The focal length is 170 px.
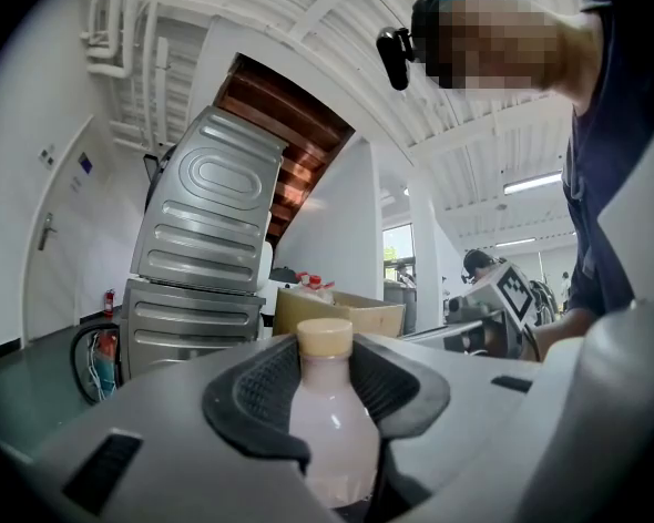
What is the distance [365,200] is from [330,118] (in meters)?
0.91

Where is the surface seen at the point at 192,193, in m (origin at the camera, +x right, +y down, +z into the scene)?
(-0.506, -0.253, 0.499)

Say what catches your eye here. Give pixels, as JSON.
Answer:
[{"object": "bottle", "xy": [330, 418]}]

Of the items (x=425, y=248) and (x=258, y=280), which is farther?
(x=425, y=248)

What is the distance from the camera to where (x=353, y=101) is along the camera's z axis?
1000 millimetres

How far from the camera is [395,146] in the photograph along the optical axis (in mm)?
1411

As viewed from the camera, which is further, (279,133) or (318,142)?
(318,142)

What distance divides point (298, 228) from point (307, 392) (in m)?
1.99

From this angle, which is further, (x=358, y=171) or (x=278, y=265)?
(x=278, y=265)

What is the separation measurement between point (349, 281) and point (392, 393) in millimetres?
1273

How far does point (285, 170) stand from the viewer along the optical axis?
1523 millimetres

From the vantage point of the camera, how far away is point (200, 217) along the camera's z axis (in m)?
0.52

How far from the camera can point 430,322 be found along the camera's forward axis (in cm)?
151.6

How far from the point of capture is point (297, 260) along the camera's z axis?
191.8 cm

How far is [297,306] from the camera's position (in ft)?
2.57

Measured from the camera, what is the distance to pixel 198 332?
0.48 metres

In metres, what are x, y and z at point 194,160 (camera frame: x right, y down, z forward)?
(-0.528, -0.402, 0.497)

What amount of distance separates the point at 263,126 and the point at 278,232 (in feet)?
4.16
